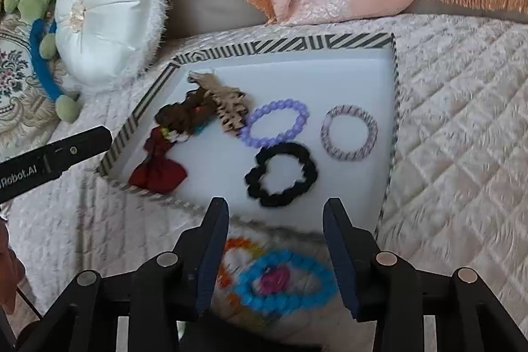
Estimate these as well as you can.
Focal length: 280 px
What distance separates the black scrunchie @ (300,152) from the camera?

24.9 centimeters

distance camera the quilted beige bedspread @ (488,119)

20.9 centimeters

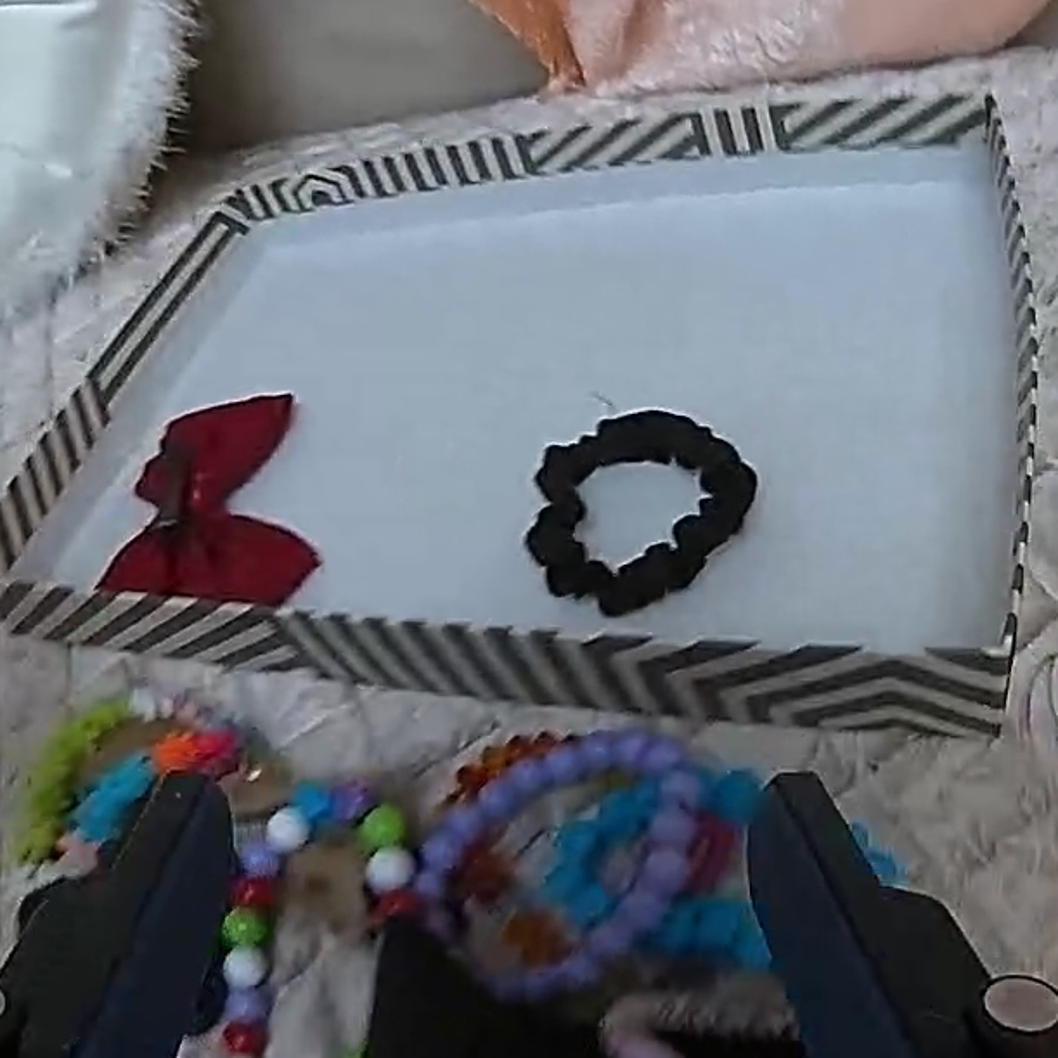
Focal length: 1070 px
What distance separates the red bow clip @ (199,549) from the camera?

33.1 centimeters

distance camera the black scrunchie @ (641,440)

30.2 centimeters

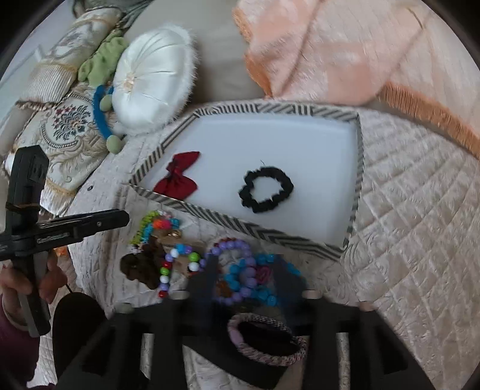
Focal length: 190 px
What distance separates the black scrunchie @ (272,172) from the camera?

22.5 centimeters

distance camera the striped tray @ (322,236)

17.2 centimeters

